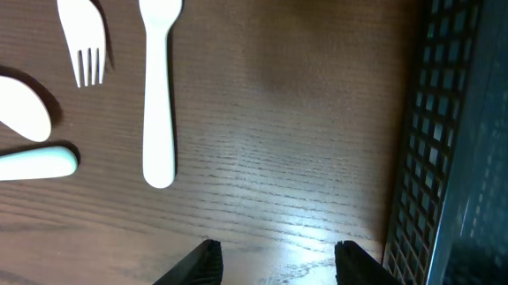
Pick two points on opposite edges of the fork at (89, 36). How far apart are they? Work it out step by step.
Physical size ≈ 2.6 cm
Edge pixels: (66, 42), (105, 32)
Size in the image = √((105 - 66)² + (42 - 32)²) = 40 px
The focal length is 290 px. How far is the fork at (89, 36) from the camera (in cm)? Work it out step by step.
Distance = focal length × physical size / size in the image = 290 × 2.6 / 40 = 18.9 cm
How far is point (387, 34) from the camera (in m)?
0.17
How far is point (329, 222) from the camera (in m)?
0.21
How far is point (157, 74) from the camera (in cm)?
18.2
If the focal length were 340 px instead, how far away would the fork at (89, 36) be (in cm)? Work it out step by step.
Distance = focal length × physical size / size in the image = 340 × 2.6 / 40 = 22.1 cm
